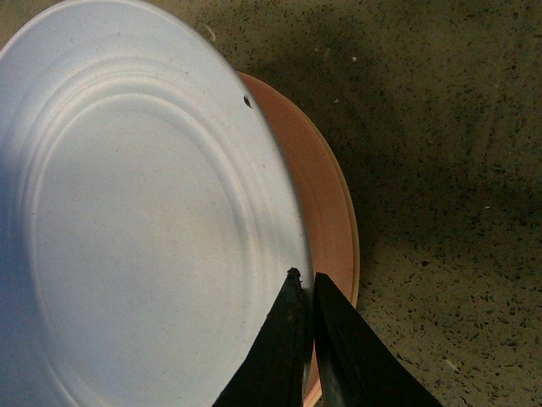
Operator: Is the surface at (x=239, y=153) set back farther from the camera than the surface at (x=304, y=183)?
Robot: Nope.
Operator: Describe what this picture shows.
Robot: A dark two-fingered gripper is at the rim of a white plate that overlaps an orange-pink round item on a speckled grey-brown surface.
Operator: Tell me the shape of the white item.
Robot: The white item is round.
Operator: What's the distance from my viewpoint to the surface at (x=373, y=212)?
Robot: 17.4 centimeters.
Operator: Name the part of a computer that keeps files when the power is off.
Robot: The storage drive
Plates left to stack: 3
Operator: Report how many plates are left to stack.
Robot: There are 3 plates left to stack.
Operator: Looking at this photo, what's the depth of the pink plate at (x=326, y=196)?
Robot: 16.7 centimeters.
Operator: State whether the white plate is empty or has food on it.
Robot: The white plate is empty.
